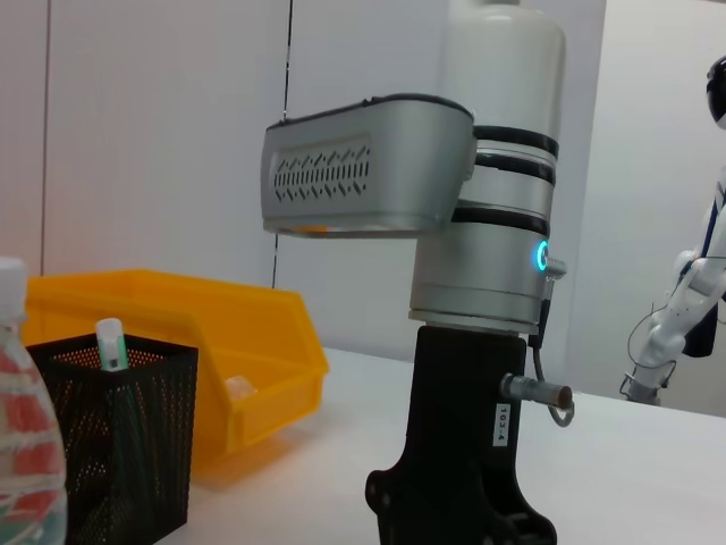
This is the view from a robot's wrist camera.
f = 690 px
Question: Which one is deeper in the image, the surface at <96, 231> or the surface at <503, 253>?
Answer: The surface at <96, 231> is further.

Question: Tell me how far it is between the surface at <438, 510> and the surface at <604, 366>.
Answer: I get 91.1 in.

Question: the pen holder near <115, 454> further than 7 in from cam
Reply YES or NO.
Answer: YES.

